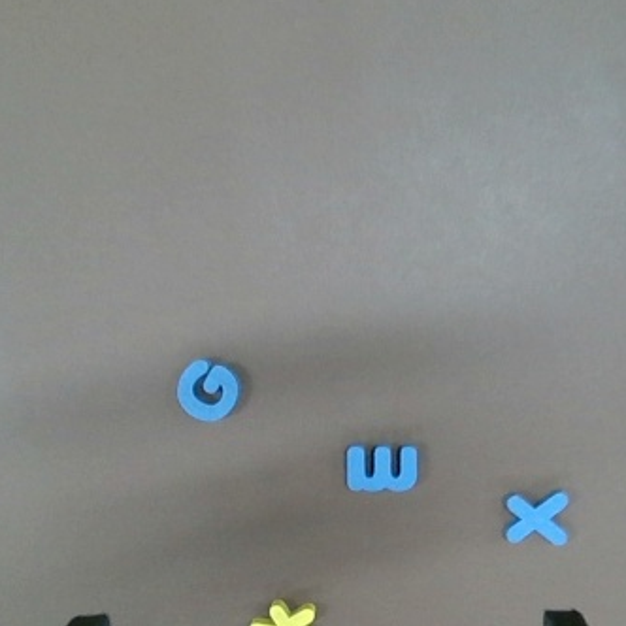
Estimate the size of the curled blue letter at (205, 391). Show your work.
True size ≈ 3.2 cm
Edges: (178, 391), (240, 391)
Size in the image = 240 − 178 = 62 px
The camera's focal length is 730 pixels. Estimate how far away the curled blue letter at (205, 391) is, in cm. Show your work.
Distance from the camera = focal length × true size / size in the image = 730 × 3.2 / 62 = 37.7 cm
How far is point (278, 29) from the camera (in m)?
0.357
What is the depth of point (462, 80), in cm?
35.8
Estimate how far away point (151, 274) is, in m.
0.375
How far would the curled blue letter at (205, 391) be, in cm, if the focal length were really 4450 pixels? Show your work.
Distance from the camera = focal length × true size / size in the image = 4450 × 3.2 / 62 = 229.7 cm
